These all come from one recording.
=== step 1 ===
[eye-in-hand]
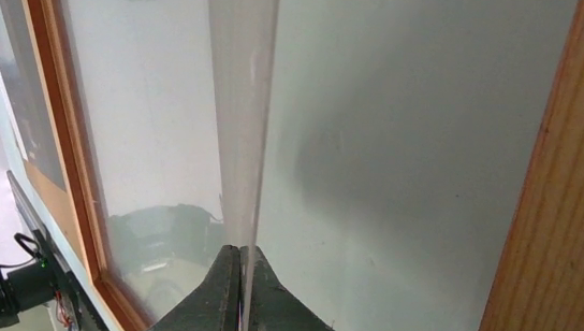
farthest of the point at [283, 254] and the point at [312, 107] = point at [283, 254]
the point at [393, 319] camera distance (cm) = 13.0
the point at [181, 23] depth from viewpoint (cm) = 17.4
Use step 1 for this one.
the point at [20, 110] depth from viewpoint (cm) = 48.9
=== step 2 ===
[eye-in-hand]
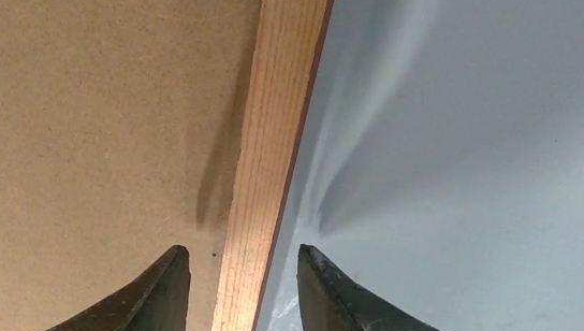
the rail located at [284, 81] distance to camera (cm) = 11.3
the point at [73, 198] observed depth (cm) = 16.0
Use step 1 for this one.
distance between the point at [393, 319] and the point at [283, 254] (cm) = 4.8
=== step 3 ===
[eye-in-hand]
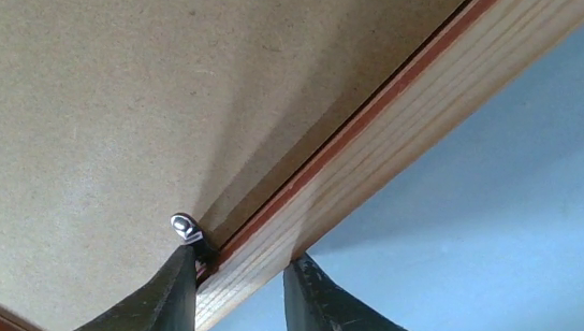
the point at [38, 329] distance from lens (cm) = 18.9
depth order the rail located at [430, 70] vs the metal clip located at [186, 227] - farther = metal clip
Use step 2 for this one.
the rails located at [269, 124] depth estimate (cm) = 12.0
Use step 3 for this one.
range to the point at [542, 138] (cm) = 11.8
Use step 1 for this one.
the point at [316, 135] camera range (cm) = 13.5
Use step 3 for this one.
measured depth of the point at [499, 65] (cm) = 9.2
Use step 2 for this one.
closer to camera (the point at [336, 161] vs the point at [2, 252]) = point at [336, 161]
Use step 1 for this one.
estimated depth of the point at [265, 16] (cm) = 13.7
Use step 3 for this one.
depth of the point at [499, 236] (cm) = 13.7
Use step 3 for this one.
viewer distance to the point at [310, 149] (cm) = 11.8
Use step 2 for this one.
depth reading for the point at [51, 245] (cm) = 17.4
